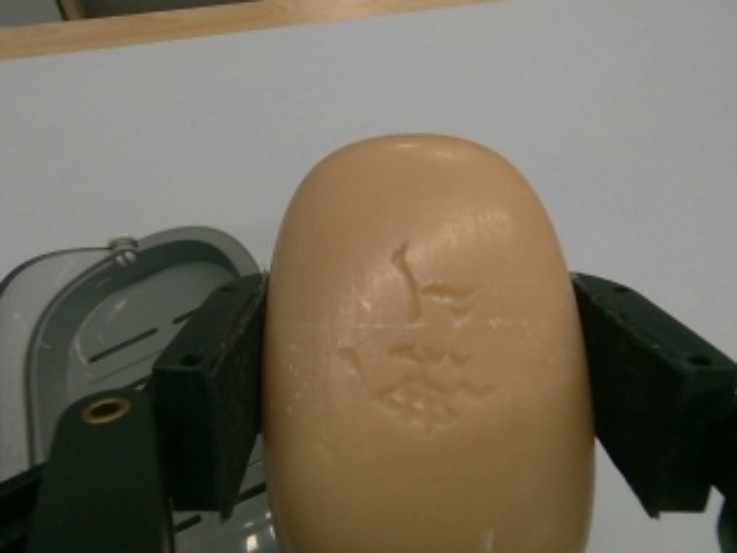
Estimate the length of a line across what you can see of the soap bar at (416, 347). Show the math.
Real size: about 5.1 cm
Edge pixels: (264, 347), (581, 347)
Size in pixels = 581 - 264 = 317 px
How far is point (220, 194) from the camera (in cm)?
26.2
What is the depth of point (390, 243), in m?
0.080
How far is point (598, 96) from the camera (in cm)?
34.4
